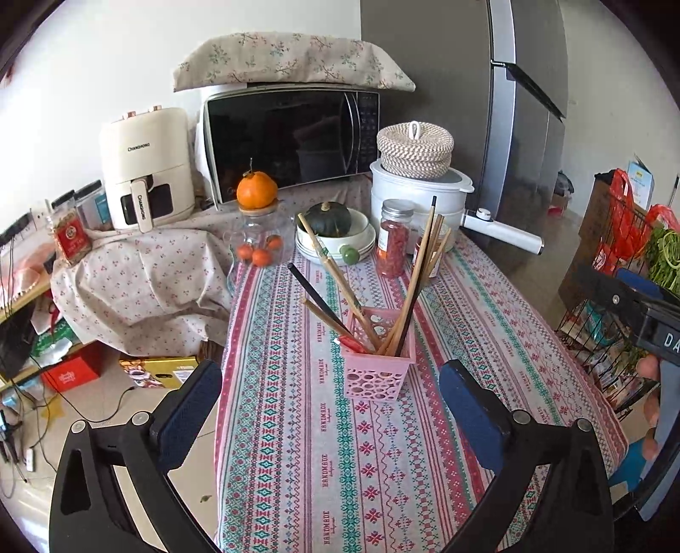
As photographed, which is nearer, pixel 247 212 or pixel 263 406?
pixel 263 406

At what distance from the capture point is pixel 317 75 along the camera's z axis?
44.7cm

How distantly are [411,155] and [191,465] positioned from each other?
84.2 cm

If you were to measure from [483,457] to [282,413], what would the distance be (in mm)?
277

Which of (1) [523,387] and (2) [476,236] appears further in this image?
(2) [476,236]

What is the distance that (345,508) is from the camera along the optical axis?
0.654 feet

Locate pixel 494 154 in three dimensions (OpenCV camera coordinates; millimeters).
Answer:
(431, -353, 529)

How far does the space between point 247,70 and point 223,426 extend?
60.3 centimetres

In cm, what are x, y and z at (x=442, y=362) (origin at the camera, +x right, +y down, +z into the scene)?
(16.3, 11.2, 35.1)

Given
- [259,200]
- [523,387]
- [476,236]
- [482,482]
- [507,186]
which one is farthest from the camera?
[476,236]

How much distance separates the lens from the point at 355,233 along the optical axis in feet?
1.78

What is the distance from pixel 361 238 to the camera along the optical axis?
19.87 inches

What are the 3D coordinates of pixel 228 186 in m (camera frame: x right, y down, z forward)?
(-0.228, -0.220, 0.511)

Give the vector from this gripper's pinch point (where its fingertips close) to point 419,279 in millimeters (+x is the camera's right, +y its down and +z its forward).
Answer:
(93, -43, 137)

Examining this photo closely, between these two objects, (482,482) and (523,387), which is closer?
(482,482)

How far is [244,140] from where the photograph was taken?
47.2cm

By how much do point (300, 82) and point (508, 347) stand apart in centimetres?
67.7

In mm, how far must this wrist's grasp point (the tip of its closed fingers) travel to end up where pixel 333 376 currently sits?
229

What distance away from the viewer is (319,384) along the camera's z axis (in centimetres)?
33.1

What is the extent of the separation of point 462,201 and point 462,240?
0.18 metres

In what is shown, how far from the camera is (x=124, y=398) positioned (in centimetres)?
55.3

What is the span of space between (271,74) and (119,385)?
0.94m

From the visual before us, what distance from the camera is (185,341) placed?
2.115 ft

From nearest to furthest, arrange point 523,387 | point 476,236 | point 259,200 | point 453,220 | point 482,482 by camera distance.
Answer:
1. point 482,482
2. point 523,387
3. point 259,200
4. point 453,220
5. point 476,236

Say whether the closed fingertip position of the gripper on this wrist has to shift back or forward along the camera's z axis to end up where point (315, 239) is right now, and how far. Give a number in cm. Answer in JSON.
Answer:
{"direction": "forward", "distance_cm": 13.4}

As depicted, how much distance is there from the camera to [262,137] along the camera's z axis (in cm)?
49.2

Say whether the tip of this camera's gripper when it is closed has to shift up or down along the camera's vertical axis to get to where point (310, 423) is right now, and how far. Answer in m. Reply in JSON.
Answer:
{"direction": "down", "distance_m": 0.131}
